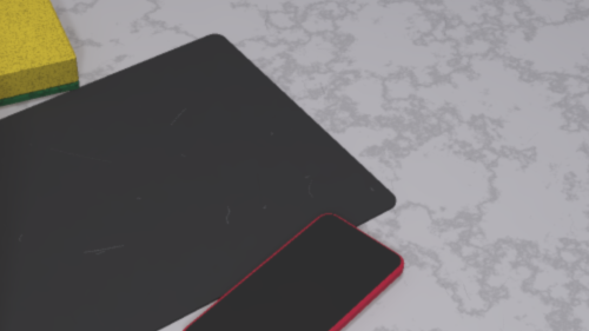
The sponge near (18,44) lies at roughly 91.4 cm from the camera.
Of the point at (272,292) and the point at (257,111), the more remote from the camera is the point at (257,111).
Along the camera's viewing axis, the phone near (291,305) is 77.5 cm out.
